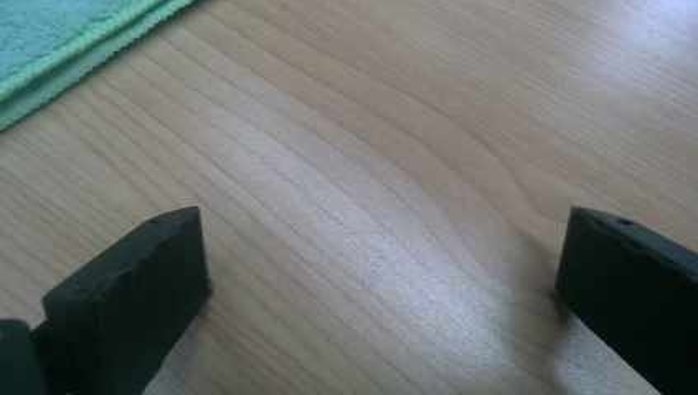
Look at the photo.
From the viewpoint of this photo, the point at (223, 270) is 9.8 cm away.
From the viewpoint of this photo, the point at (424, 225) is 10.4 cm away.
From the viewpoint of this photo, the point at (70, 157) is 11.2 cm away.
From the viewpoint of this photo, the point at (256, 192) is 10.8 cm away.
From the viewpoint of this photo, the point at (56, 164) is 11.1 cm away.
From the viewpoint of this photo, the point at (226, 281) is 9.7 cm away.
